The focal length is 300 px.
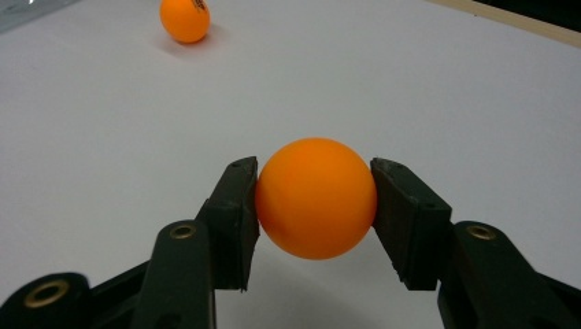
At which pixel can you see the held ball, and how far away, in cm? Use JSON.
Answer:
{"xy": [315, 199], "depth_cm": 8.1}

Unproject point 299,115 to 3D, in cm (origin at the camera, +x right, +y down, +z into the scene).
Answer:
(0.7, -3.4, 21.2)

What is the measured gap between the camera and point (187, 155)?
188 millimetres

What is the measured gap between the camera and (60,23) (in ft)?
0.878

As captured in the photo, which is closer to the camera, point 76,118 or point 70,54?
point 76,118

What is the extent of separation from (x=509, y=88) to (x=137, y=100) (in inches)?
11.43

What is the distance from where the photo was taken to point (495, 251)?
0.061 m

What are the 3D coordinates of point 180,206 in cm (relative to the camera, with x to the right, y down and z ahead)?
(-6.2, 2.4, 16.7)

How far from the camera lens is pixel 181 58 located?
245 mm

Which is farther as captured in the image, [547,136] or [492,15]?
[492,15]

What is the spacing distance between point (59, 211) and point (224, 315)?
0.109m

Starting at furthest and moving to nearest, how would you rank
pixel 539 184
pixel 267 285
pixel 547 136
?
pixel 547 136 > pixel 539 184 > pixel 267 285

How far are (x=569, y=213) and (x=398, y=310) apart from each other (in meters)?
0.126

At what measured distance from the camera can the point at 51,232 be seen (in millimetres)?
155

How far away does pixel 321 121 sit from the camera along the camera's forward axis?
20.9 cm

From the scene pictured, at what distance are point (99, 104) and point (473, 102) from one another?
0.912 feet

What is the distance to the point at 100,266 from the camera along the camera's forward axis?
0.480 ft

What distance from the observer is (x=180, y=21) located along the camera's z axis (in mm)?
234
